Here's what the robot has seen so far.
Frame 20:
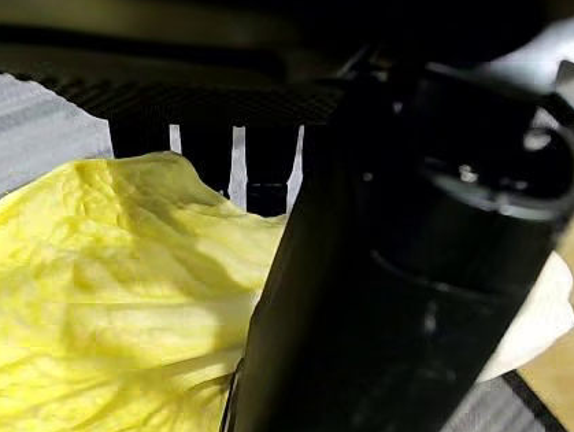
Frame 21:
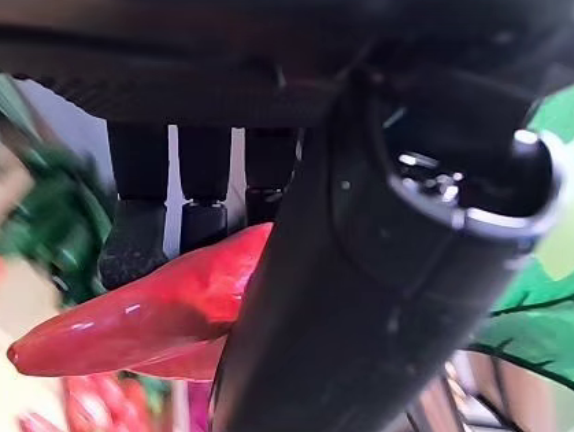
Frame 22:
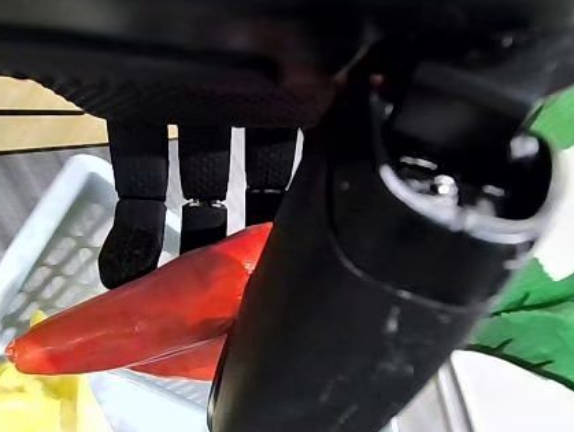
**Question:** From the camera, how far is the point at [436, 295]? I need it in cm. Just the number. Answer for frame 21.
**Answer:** 6.2

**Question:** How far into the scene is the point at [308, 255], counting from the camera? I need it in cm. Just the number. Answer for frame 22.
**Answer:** 6.3

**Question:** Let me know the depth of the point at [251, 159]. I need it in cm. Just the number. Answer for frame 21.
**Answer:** 13.7

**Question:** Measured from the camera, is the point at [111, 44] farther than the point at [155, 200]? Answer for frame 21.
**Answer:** No.

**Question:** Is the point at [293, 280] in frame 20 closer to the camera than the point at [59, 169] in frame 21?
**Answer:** Yes.

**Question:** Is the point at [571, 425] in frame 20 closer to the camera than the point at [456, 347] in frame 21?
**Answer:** No.

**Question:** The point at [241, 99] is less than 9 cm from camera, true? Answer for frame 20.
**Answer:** Yes.

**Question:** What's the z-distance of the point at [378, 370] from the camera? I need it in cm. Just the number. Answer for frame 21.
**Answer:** 7.1

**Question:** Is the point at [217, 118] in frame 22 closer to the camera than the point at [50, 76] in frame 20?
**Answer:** No.

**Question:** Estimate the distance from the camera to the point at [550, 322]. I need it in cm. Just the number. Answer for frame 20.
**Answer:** 13.3

